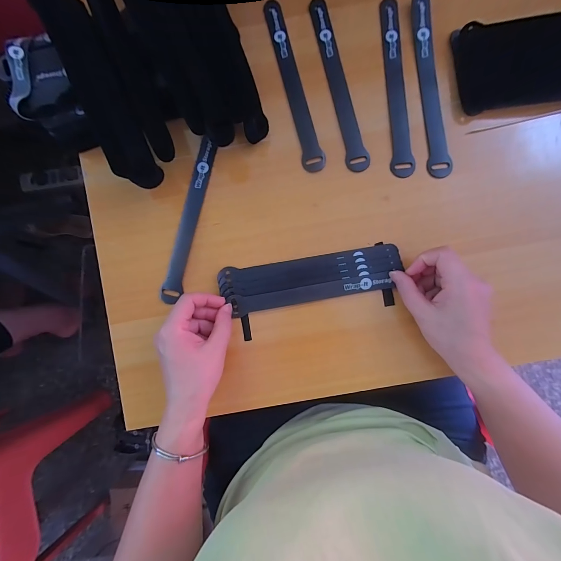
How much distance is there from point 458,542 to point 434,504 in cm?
1.8

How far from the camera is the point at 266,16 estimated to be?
0.358m

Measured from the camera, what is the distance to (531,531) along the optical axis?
149mm

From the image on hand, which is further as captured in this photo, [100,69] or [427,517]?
[100,69]

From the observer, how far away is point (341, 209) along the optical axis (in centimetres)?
32.7

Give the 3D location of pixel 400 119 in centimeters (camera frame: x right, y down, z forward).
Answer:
(13.8, -18.6, 33.5)

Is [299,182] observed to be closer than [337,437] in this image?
No

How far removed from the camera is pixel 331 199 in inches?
12.91

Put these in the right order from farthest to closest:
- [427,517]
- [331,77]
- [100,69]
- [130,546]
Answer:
[331,77] > [100,69] > [130,546] > [427,517]

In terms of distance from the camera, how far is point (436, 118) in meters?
0.334

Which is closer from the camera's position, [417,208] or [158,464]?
[158,464]

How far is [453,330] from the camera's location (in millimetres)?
267

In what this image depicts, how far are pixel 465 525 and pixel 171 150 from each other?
0.382 m

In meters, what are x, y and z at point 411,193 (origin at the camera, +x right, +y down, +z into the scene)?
(0.150, -0.099, 0.328)

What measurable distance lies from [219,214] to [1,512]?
709 millimetres

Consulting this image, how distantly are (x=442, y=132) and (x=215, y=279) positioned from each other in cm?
30.9

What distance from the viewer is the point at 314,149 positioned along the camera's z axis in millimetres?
334

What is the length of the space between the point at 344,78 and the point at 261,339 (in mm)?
322

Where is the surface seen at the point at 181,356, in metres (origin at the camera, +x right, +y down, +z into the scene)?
(-0.091, 0.070, 0.262)

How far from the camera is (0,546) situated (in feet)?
1.697

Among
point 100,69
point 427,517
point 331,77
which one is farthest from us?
point 331,77

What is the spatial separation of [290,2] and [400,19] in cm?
13.4

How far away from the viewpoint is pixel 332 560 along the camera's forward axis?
0.154m
